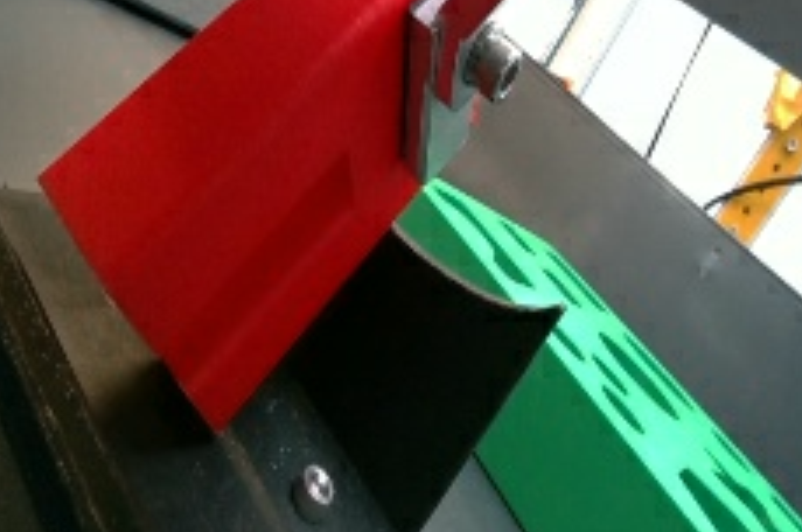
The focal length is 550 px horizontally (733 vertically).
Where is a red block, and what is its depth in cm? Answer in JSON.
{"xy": [225, 197], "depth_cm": 9.9}
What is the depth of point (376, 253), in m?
0.16
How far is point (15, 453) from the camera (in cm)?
11.0
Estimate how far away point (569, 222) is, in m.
0.55
